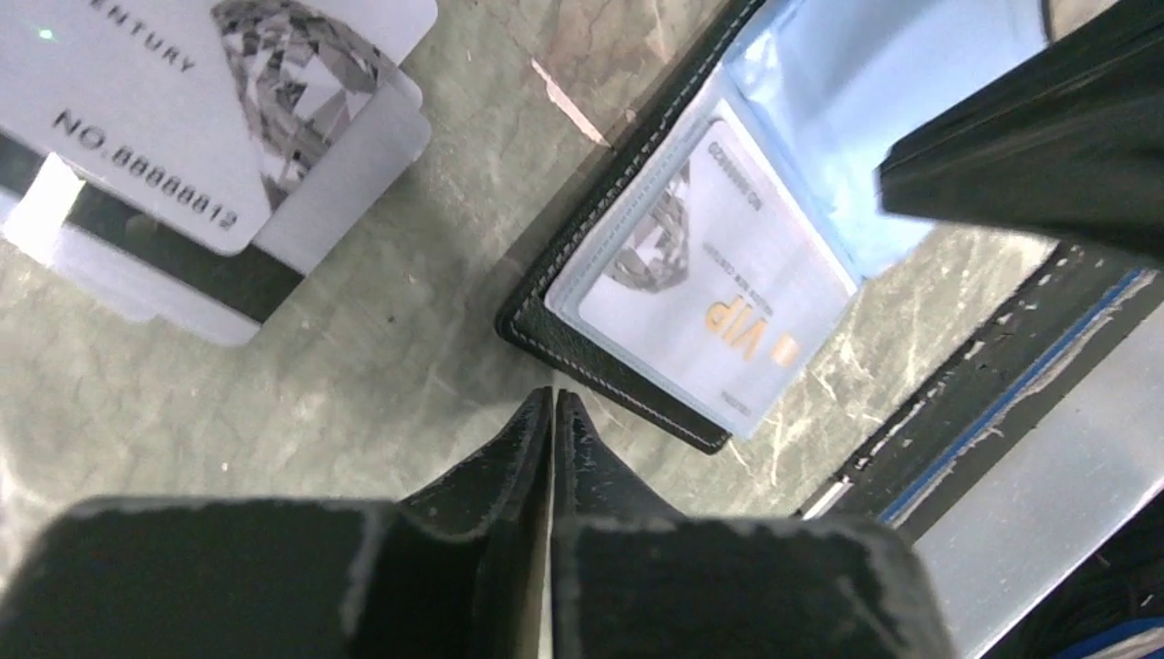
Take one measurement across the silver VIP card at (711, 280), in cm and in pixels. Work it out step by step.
Physical size ≈ 5.9 cm
Opposite edges: (641, 373), (785, 186)
Size in pixels = sqrt((785 - 641)^2 + (373 - 186)^2) = 236 px
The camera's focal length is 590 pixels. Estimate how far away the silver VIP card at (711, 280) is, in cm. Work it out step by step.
Depth = focal length * physical size / size in pixels = 590 * 5.9 / 236 = 14.8 cm
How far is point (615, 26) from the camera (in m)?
0.117
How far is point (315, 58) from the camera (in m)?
0.090
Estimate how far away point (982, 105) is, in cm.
10.2
